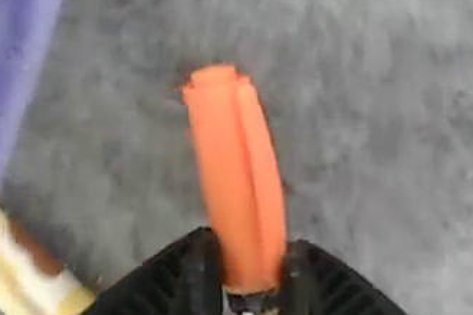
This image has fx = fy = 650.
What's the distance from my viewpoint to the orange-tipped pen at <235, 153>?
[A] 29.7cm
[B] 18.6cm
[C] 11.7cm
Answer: C
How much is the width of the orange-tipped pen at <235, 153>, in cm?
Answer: 1.4cm
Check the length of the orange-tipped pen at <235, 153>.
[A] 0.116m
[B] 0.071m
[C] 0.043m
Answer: C
